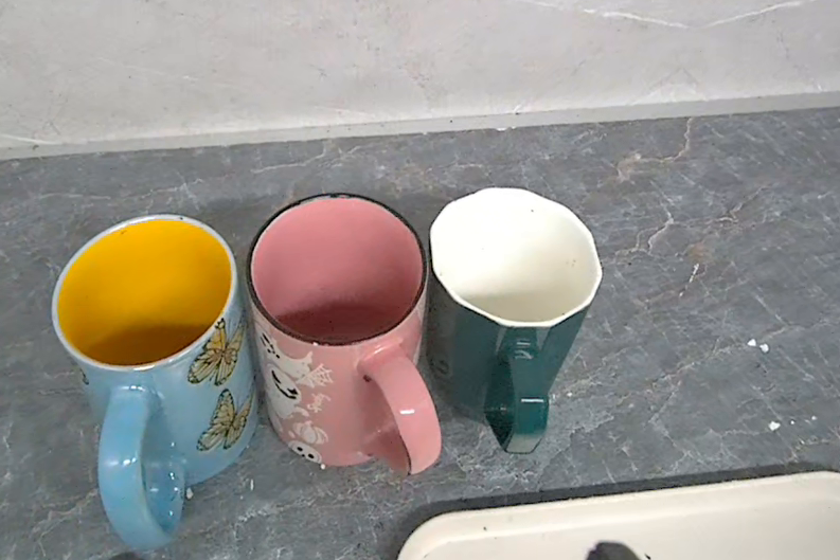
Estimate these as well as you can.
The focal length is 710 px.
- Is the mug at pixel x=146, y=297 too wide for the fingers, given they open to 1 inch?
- Yep.
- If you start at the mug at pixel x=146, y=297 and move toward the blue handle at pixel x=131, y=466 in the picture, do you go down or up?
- Down.
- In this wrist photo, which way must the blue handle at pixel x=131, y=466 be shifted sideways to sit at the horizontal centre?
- Right.
